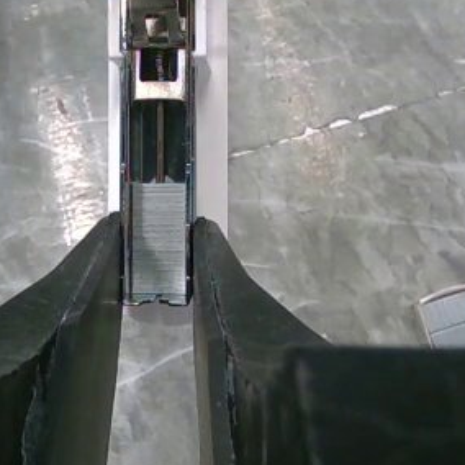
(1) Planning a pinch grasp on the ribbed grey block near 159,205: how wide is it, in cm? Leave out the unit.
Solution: 1.2
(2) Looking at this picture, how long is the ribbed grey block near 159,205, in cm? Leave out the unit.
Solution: 2.5
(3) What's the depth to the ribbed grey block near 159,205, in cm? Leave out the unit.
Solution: 14.2
